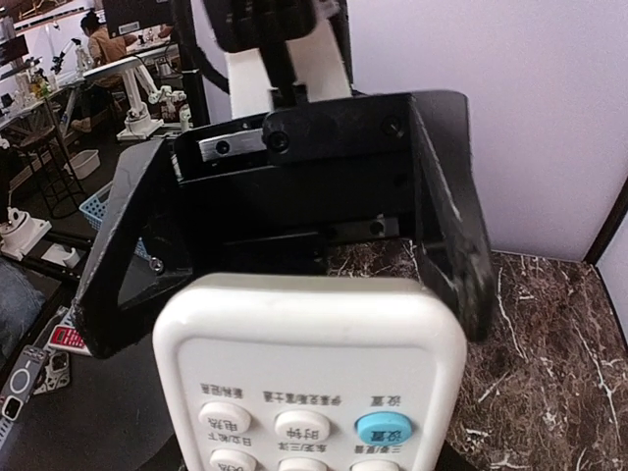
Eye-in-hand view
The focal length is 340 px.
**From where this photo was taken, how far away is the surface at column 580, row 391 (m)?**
About 0.420 m.

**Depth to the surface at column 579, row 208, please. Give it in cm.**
About 61.4 cm.

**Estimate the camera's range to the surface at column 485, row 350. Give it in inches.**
About 20.3 in.

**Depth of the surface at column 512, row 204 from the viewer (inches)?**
About 26.0 in.

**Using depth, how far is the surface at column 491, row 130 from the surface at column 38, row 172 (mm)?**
About 3463 mm.

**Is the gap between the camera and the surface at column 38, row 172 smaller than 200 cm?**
No.

